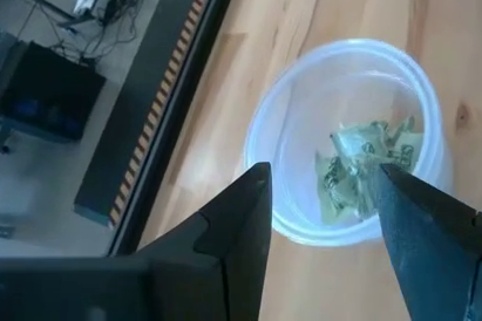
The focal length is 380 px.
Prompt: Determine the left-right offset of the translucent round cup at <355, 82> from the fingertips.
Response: 0.028 metres right

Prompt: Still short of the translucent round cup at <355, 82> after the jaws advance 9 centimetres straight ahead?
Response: Yes

